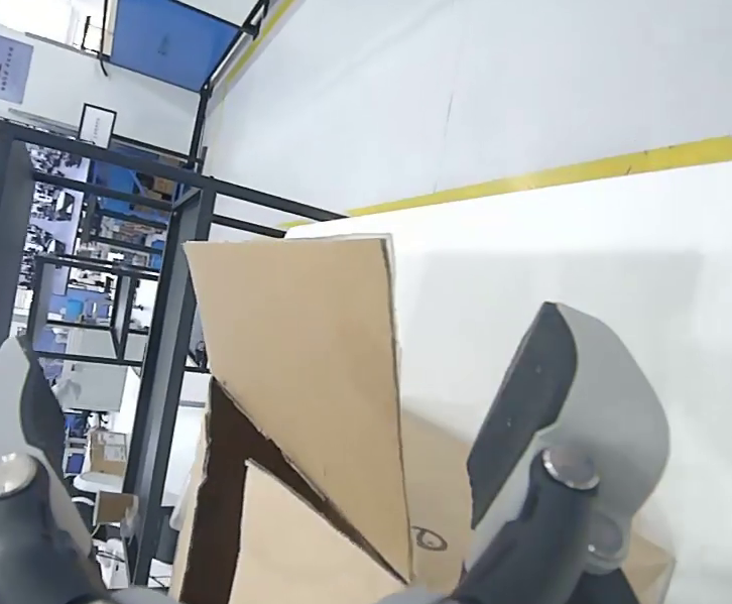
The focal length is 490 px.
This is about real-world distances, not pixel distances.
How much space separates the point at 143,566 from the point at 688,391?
880 mm

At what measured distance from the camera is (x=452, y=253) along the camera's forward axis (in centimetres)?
42.3

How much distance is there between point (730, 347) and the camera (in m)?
0.241

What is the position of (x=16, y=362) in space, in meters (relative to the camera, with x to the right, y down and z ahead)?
(-0.074, 0.014, 0.095)

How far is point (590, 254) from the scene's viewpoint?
309 millimetres

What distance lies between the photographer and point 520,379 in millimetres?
94

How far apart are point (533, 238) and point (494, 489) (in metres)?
0.292

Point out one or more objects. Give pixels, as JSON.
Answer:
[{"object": "box", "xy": [295, 360]}]

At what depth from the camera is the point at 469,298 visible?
0.398m

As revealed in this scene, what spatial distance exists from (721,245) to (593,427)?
8.68 inches

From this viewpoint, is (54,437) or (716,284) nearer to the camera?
(54,437)

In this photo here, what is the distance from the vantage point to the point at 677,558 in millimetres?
249

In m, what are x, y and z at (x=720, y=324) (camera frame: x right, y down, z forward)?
(0.166, 0.012, 0.246)

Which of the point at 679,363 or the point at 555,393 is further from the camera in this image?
the point at 679,363

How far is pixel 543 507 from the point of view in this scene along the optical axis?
0.235ft

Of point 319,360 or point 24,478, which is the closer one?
point 24,478

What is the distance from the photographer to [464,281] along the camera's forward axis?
407mm

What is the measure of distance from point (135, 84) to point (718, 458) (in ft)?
14.637
